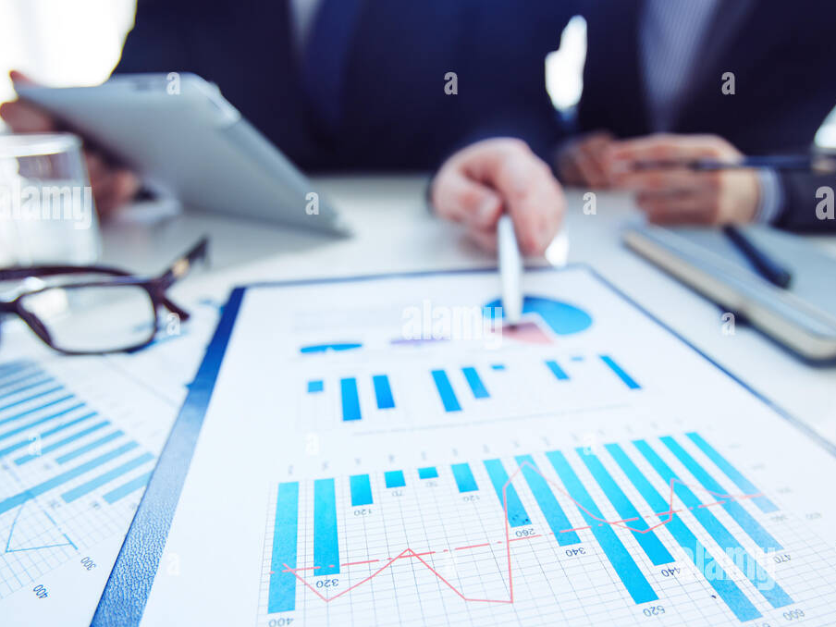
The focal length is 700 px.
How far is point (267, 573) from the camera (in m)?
0.203
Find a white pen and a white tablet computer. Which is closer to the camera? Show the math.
White pen: at (510, 270), depth ≈ 35.7 cm
White tablet computer: at (190, 147), depth ≈ 40.4 cm
Comparison: 35.7 < 40.4
Closer: white pen
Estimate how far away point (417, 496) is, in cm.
22.9
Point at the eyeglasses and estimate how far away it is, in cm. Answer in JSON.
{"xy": [42, 306], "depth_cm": 35.5}
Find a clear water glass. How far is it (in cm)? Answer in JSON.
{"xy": [6, 201], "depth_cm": 37.5}
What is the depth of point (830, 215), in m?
0.500
